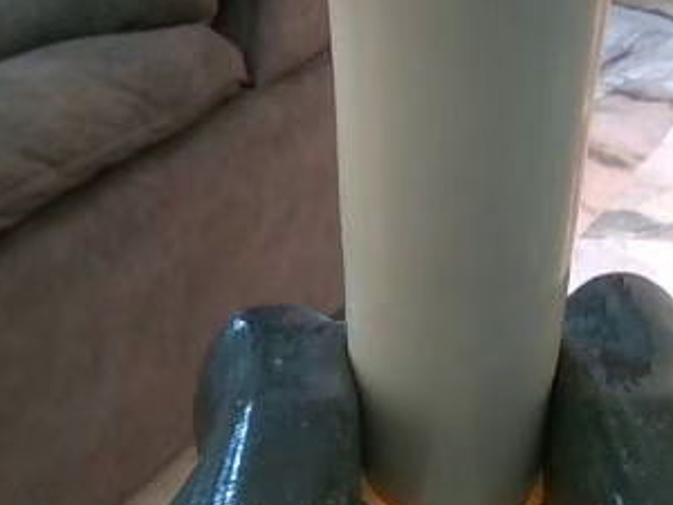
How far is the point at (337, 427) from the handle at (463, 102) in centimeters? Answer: 3
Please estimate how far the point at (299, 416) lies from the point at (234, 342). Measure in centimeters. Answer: 2
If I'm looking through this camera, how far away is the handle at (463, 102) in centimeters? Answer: 7
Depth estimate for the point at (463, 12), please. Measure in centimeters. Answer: 6
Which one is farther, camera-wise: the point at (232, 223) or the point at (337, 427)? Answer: point at (232, 223)
